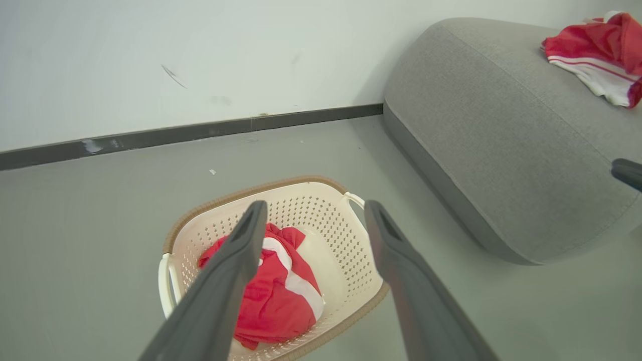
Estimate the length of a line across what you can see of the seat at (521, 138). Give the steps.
Physical size: about 36.3 cm
Edge pixels: (452, 214), (578, 78)
Size in the image = sqrt((578 - 452)^2 + (214 - 78)^2) = 185 px
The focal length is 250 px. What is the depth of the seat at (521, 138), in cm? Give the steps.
Depth = focal length * physical size / size in the image = 250 * 36.3 / 185 = 49.1 cm
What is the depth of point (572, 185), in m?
0.37
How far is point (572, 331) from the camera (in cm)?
51.4
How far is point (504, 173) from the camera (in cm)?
45.3
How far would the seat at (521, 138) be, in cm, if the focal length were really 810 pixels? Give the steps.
Depth = focal length * physical size / size in the image = 810 * 36.3 / 185 = 158.9 cm
